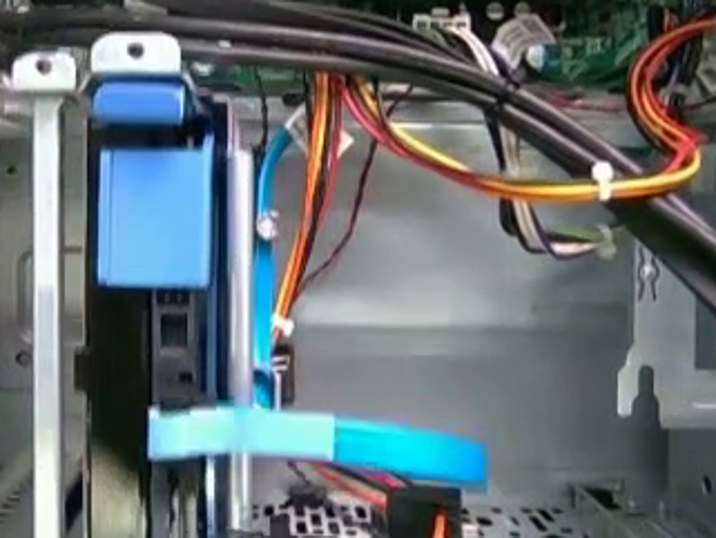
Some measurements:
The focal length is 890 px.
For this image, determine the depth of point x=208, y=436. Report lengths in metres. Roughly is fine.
0.16 meters
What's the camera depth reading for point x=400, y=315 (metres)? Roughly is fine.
0.33 meters
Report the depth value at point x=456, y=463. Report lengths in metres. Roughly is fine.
0.18 meters
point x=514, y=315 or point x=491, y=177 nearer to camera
point x=491, y=177
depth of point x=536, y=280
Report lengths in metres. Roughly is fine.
0.34 meters
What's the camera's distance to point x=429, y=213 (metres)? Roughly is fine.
0.33 meters
